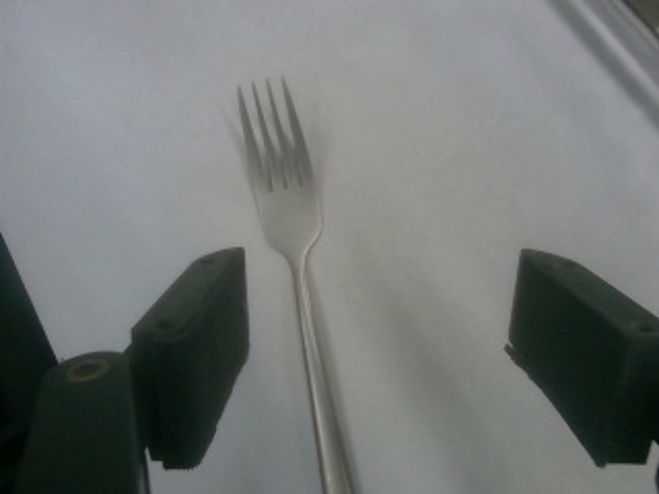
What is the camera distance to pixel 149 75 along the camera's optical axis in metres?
0.191

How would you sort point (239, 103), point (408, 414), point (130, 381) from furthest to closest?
point (239, 103)
point (408, 414)
point (130, 381)

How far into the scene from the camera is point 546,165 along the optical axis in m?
0.172

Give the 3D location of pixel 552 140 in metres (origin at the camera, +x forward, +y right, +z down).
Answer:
(0.173, 0.088, -0.042)

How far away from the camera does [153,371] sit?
0.068 m

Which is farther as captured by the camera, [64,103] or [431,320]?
[64,103]

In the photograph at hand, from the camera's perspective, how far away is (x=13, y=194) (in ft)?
0.611

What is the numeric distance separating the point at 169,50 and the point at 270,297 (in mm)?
115

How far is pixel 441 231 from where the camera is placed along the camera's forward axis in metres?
0.171

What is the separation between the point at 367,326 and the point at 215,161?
0.089 meters

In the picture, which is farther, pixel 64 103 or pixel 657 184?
pixel 64 103

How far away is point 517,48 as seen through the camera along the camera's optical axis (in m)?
0.181

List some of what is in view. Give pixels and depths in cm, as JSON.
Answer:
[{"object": "fork", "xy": [289, 206], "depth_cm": 17.7}]

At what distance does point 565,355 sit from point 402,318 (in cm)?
8.7

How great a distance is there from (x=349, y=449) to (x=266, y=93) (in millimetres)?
142

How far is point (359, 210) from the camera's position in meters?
0.175

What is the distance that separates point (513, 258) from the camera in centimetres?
16.7

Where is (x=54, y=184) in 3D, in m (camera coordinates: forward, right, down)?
(0.186, -0.113, -0.026)
